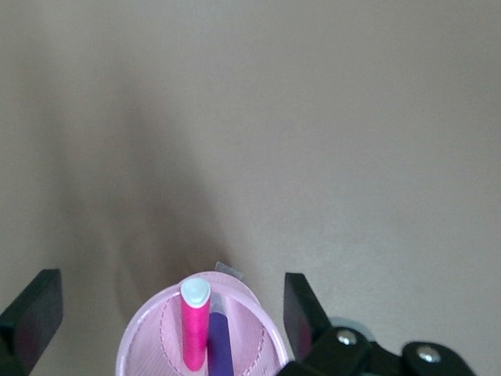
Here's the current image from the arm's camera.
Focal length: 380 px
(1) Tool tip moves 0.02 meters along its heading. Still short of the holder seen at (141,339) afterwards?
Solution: Yes
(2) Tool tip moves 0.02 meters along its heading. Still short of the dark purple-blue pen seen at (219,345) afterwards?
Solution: Yes
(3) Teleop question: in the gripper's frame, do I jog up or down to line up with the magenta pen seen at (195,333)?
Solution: down
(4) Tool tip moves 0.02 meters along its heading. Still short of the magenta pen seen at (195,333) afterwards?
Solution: Yes
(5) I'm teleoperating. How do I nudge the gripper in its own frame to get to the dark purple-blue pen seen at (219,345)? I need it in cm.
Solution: right: 2.2, then down: 6.1, then forward: 4.3
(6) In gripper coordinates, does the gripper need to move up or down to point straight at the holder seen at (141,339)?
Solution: down
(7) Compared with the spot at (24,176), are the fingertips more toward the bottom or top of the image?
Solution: Bottom
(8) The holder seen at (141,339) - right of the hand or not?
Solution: No
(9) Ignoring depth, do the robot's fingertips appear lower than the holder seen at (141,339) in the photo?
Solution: No
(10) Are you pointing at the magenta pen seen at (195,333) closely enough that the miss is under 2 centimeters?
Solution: No
